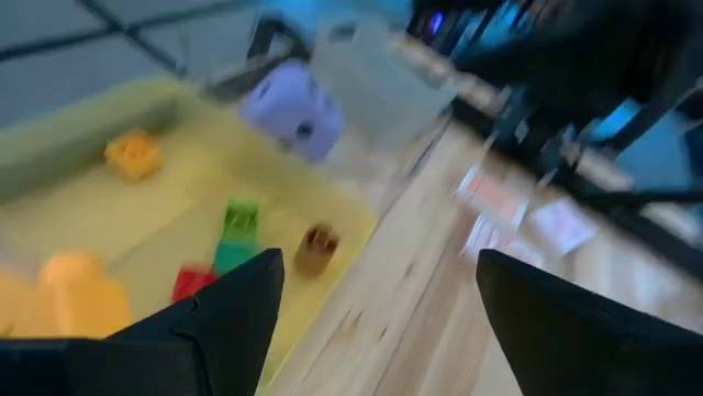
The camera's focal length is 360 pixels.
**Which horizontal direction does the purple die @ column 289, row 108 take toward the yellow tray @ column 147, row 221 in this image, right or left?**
left

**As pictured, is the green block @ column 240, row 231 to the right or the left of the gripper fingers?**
left

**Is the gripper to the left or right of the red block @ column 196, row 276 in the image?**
right

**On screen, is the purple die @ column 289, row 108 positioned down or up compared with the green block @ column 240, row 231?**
up

